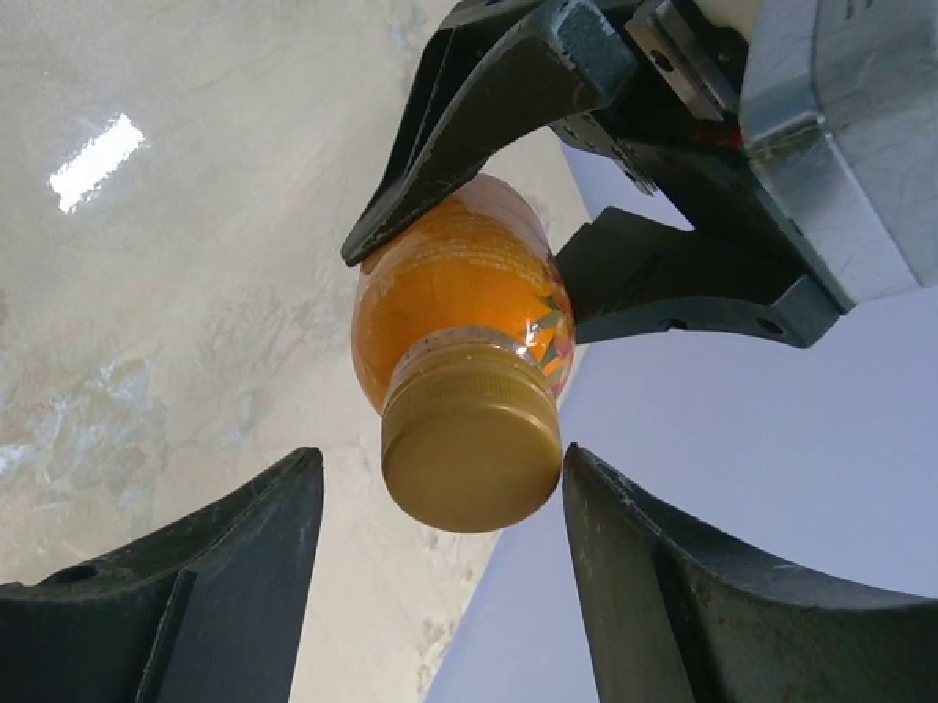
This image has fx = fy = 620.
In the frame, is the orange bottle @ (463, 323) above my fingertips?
Yep.

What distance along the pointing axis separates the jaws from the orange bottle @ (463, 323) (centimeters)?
2.4 centimeters.

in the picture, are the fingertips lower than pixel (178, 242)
Yep.

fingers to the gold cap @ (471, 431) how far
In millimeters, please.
26 millimeters.

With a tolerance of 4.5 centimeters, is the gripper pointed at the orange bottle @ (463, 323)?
Yep.

